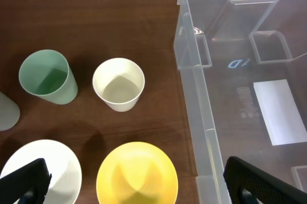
- Estimate the left/right move needed to align the gripper with the green cup @ column 47, row 78. Use centimeters. Reply in plain English.
- Relative to the jaws, the side-to-side position of the green cup @ column 47, row 78 is 16.8 cm left.
- Is the tool tip left of the white bowl @ column 62, row 165?
- no
- remaining fingertip advance to the white bowl @ column 62, row 165, in centimeters? Reply in plain English.
- Projected onto the approach axis, the distance from the fingertips to the white bowl @ column 62, row 165 comes to 15.8 cm.
